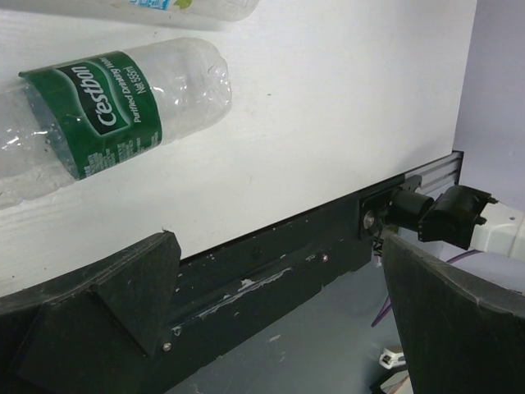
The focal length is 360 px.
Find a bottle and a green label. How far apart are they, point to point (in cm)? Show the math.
Bottle: at (33, 133), depth ≈ 17.9 cm
Green label: at (93, 89), depth ≈ 19.5 cm
Difference across the image ≈ 3.5 cm
Depth difference = 19.5 - 17.9 = 1.6 cm
Distance = √(difference across the image² + depth difference²) = √(3.5² + 1.6²) = 3.8 cm
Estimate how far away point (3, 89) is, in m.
0.18
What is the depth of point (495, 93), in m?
0.72
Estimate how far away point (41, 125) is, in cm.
18.1
